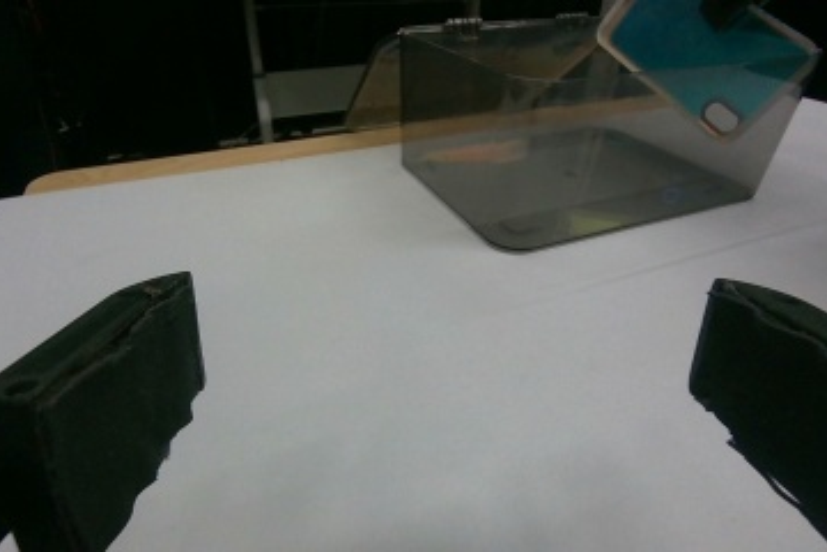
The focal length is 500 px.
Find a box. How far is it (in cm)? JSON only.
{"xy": [559, 155], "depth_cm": 26.4}
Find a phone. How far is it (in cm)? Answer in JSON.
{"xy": [722, 72], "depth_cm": 27.7}
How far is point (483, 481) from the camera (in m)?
0.176
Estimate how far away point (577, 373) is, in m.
0.218
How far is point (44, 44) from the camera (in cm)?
139.5
